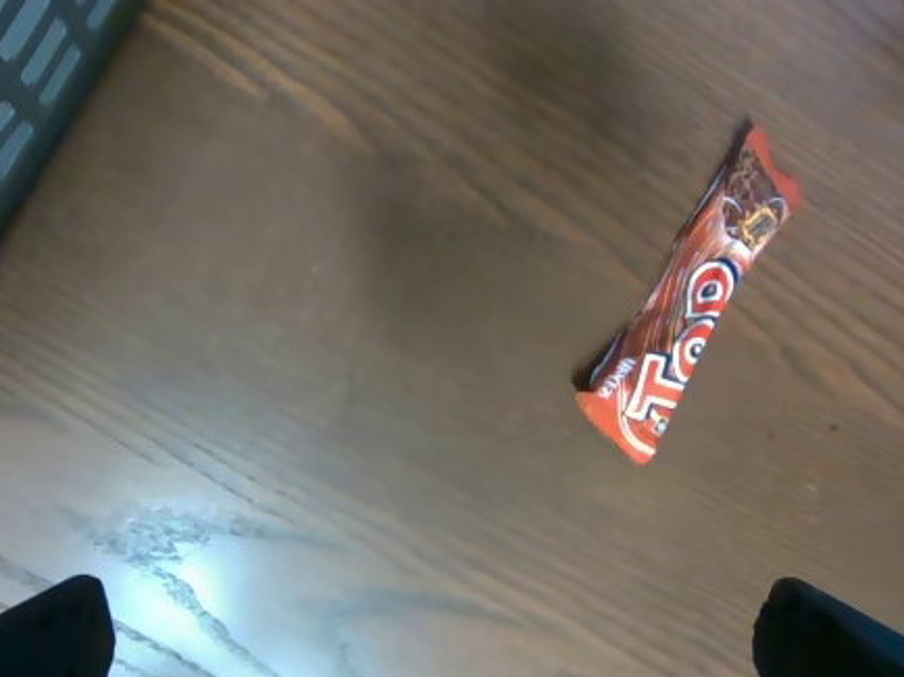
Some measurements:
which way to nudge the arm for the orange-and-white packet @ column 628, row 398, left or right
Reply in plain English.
Aligning the TCP with the orange-and-white packet @ column 628, row 398 requires a shift to the right.

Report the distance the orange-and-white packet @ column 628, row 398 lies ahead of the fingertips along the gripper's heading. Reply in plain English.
The forward distance from the fingertips along the tool axis to the orange-and-white packet @ column 628, row 398 is 22.3 cm.

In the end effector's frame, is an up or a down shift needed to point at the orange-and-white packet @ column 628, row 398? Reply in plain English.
In the gripper's frame, pointing straight at the orange-and-white packet @ column 628, row 398 requires the gripper to move down.

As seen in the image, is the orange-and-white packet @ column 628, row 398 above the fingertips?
Yes.

